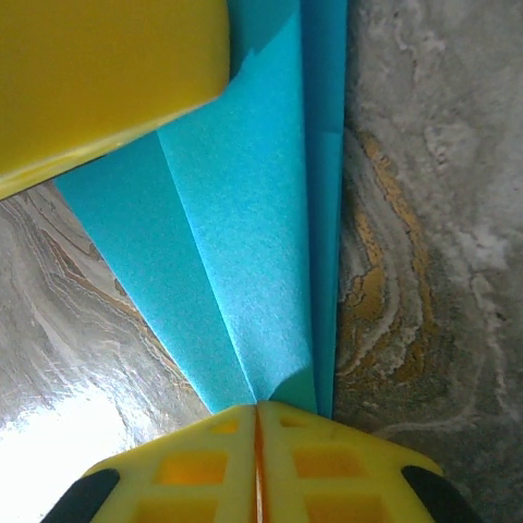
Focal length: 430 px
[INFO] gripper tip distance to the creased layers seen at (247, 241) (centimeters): 4.2
